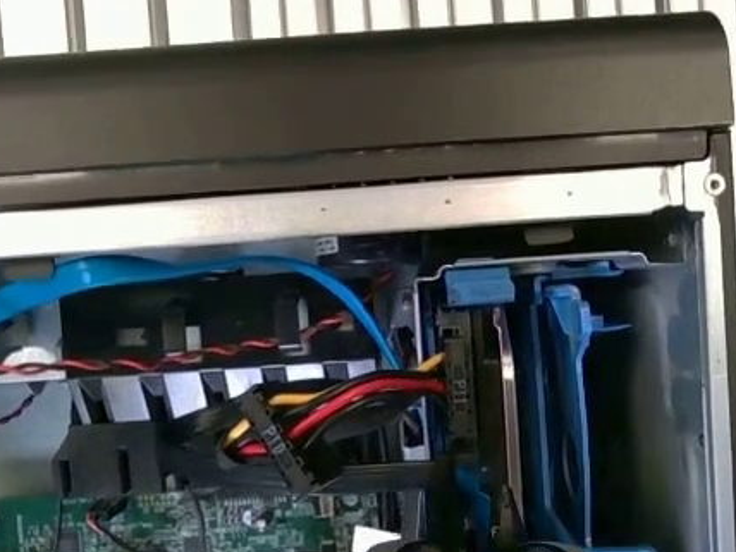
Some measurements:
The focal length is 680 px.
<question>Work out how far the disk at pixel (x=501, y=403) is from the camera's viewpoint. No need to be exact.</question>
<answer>17 cm</answer>
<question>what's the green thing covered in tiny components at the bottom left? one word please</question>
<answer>motherboard</answer>
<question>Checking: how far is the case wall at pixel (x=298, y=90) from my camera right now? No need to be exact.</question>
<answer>16 cm</answer>
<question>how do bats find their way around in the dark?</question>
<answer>many bats use echolocation, making high-pitched sounds and listening for the echoes.</answer>
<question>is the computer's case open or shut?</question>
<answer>open, with the insides showing</answer>
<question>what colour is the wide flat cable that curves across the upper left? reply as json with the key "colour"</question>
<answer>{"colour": "blue"}</answer>
